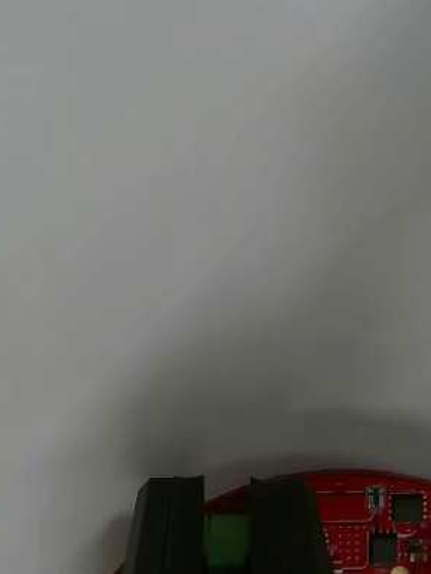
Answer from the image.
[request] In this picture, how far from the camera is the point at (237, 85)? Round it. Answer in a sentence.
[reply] In camera coordinates, the point at (237, 85) has a depth of 0.10m.
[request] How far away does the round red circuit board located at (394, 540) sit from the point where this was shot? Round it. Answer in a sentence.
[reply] The z-distance from the camera to the round red circuit board located at (394, 540) is 0.12m.
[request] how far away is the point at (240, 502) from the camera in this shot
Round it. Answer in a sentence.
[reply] Measured from the camera, the point at (240, 502) is 0.12m away.
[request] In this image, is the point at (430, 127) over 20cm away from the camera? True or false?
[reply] False.
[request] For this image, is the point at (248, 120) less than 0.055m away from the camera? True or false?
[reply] False.
